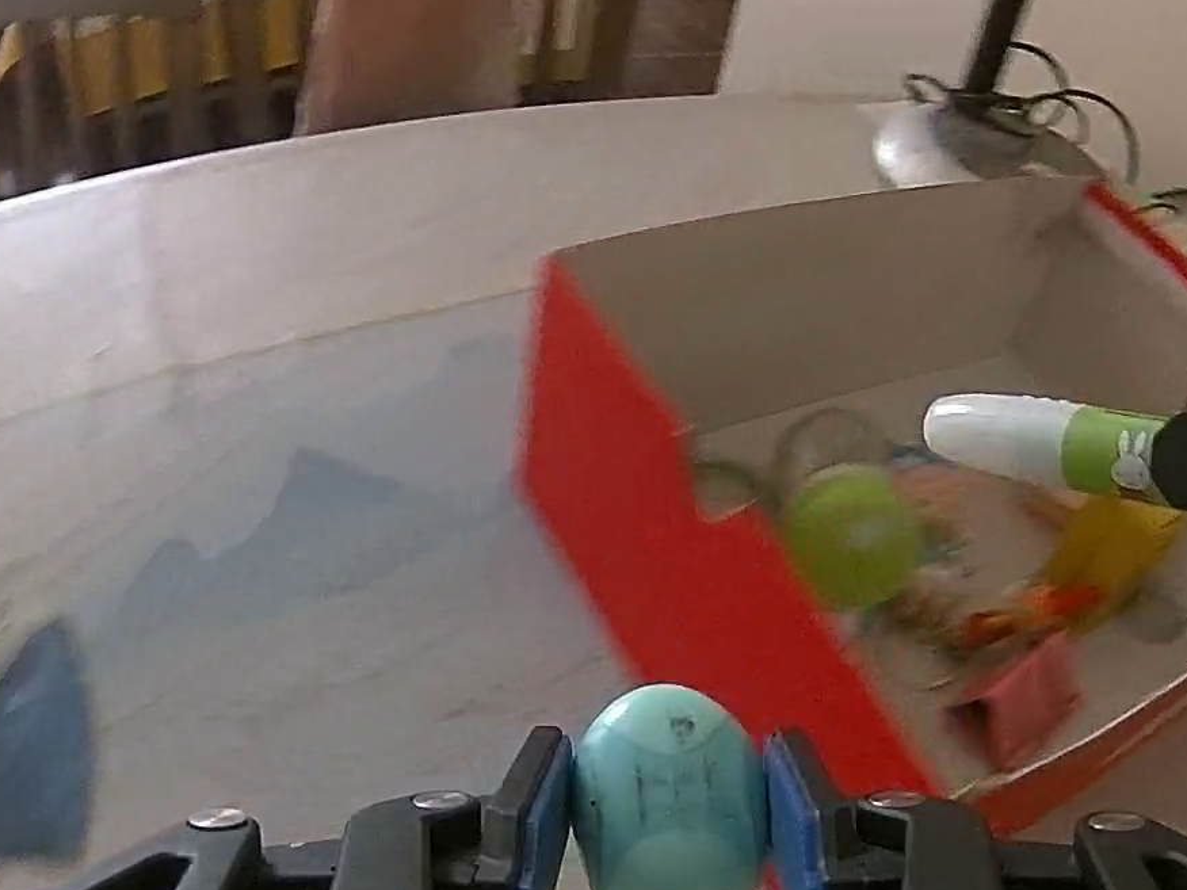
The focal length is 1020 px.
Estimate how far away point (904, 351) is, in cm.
44.8
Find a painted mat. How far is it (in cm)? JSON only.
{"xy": [0, 665], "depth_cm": 29.3}
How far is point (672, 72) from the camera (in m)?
2.401
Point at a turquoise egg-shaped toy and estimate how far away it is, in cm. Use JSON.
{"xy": [671, 821], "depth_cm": 12.1}
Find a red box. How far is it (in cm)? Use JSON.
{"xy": [678, 557], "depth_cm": 28.3}
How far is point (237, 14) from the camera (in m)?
0.799
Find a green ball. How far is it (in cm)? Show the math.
Position in the image: (854, 530)
Edges: (807, 477), (900, 594)
Span in the image = sqrt((900 - 807)^2 + (594 - 477)^2) = 149 px
Physical span ≈ 4.9 cm
Depth = focal length * physical span / span in the image = 1020 * 4.9 / 149 = 33.5 cm
